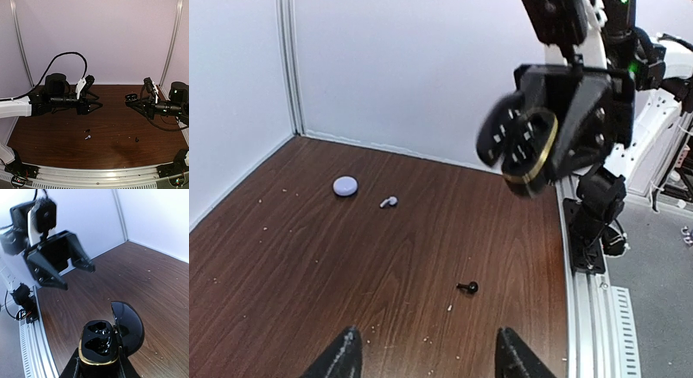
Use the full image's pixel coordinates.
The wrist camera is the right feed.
Which way is the small black earbud seen at (468, 287) from the fingertips, left or right, and how far? In cm, please. Roughly is fine. Don't use digits.
right: six centimetres
What is the remaining forward travel for the fingers to reach the small black earbud seen at (468, 287)? In cm, please. Roughly is fine. Don't use digits.
twenty-six centimetres
